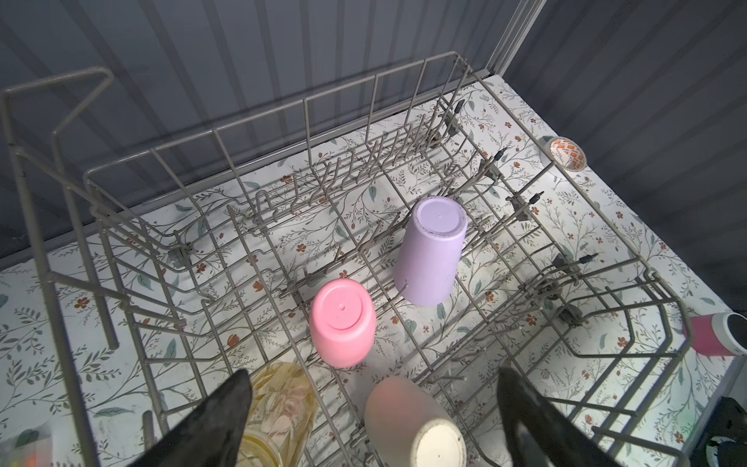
If the left and right halves of the photo were swapped, would the part of the dish rack at (198, 307) end up in the right half?
a. no b. yes

b. yes

From which side should air be blown at the dish rack at (198, 307) to move it toward the photo's middle, left or right?
a. right b. left

b. left

